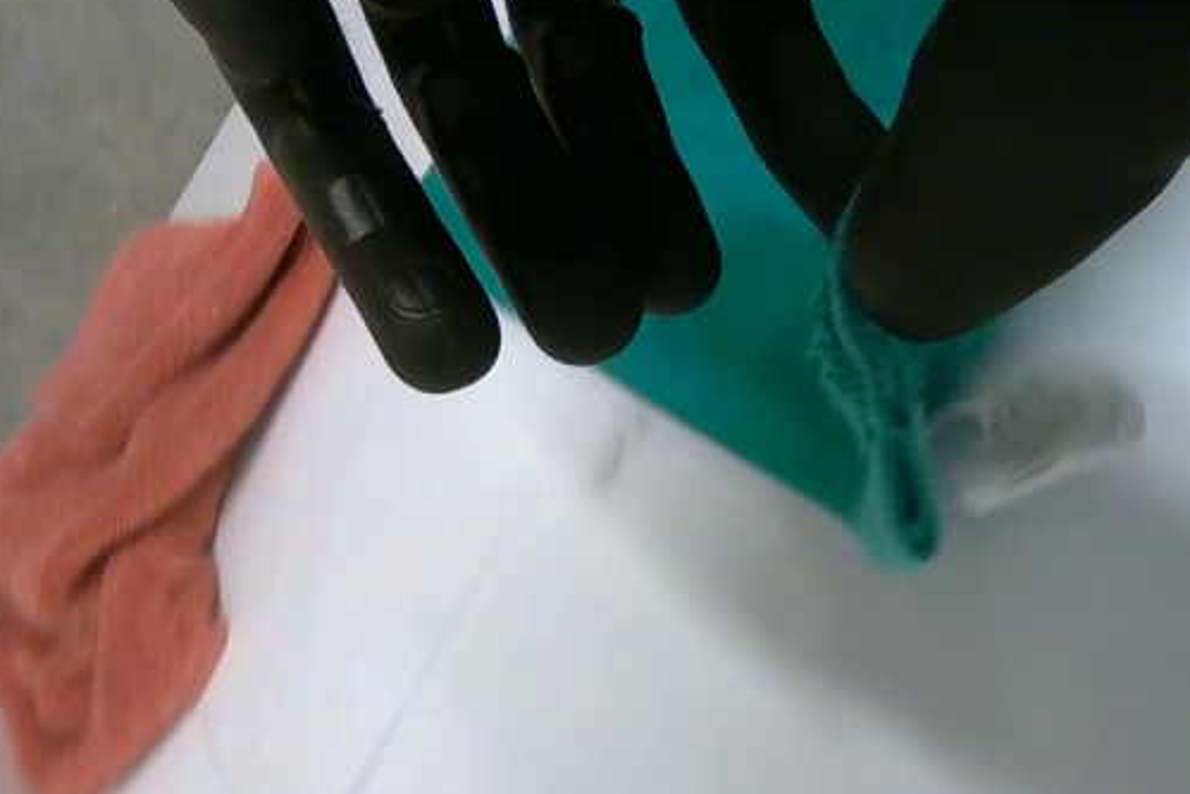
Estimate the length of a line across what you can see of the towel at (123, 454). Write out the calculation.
True size ~ 29.0 cm
Endpoints: (27, 779), (192, 224)
Size in pixels = sqrt((192 - 27)**2 + (779 - 224)**2) = 579 px
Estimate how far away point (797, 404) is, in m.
0.246
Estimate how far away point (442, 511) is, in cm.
32.1
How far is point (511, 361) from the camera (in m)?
0.330
